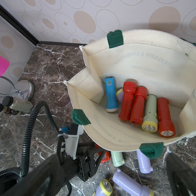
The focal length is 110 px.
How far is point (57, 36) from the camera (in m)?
0.633
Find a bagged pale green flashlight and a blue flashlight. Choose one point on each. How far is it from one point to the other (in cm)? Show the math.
Bagged pale green flashlight: pixel (150, 113), depth ≈ 34.0 cm
Blue flashlight: pixel (110, 95), depth ≈ 39.9 cm
Offset across the image ≈ 13.5 cm
Depth offset = 39.9 - 34.0 = 5.9 cm
Distance = sqrt(offset across the image^2 + depth offset^2) = sqrt(13.5^2 + 5.9^2) = 14.7 cm
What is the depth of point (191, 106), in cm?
19.9
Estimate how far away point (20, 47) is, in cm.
66.8
